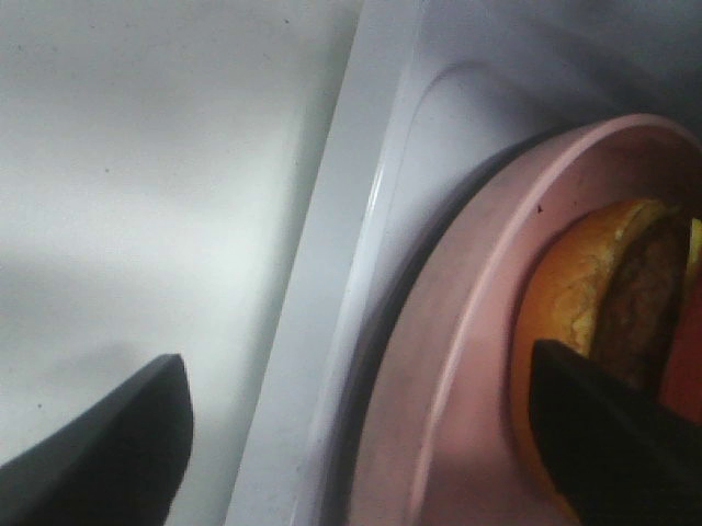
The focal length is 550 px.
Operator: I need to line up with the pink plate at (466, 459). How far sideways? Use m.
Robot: Something like 0.03 metres to the right.
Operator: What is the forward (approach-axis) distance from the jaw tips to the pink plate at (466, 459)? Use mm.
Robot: 29 millimetres from the fingertips.
